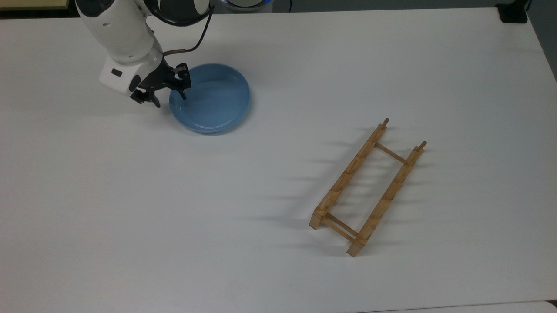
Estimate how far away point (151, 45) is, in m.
0.70
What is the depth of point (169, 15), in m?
0.66
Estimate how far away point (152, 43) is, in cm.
70.0
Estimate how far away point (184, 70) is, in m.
0.83
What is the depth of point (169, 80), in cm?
83.2
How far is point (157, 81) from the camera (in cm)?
77.9
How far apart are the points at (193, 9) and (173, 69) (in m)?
0.20
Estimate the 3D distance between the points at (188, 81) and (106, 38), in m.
0.25
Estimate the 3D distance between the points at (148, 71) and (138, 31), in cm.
9.5
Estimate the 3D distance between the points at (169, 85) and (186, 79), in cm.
3.9
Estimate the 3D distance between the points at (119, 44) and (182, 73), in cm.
19.5
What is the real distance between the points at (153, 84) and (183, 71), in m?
0.08
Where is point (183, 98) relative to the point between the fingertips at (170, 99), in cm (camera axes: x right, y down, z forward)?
3.2, -0.2, -0.8
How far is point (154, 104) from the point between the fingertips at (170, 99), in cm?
4.0
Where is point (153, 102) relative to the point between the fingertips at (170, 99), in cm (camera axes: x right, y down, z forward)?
-3.3, 1.2, -2.4
